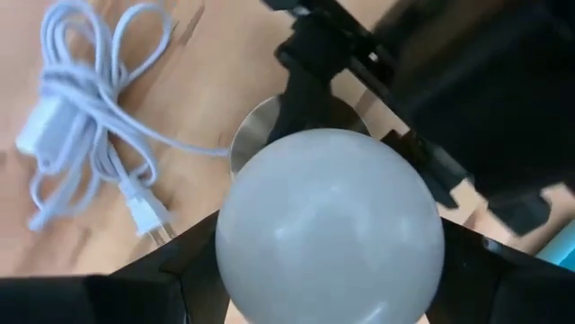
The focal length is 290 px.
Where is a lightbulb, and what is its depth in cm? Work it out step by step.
Position in the image: (330, 230)
Edges: (217, 226), (441, 226)
Size in pixels = 441 - 217 = 224 px
Real size: about 5.6 cm
Depth = focal length * real size / size in pixels = 290 * 5.6 / 224 = 7.2 cm
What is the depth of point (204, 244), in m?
0.07
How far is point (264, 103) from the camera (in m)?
0.19
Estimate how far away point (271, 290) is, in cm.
6.8
